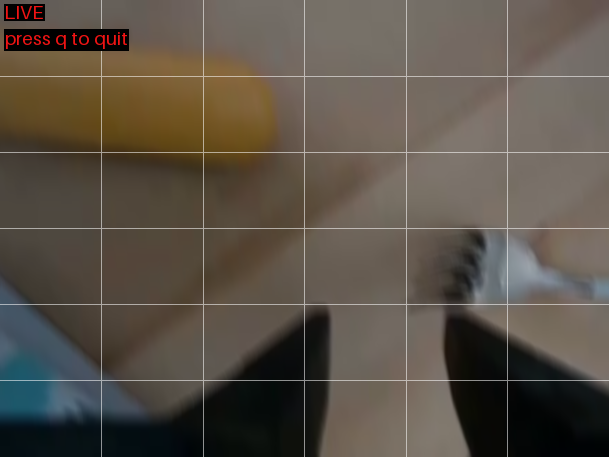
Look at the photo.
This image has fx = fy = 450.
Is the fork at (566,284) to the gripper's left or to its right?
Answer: right
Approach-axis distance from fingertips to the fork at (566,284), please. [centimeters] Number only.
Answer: 6.7
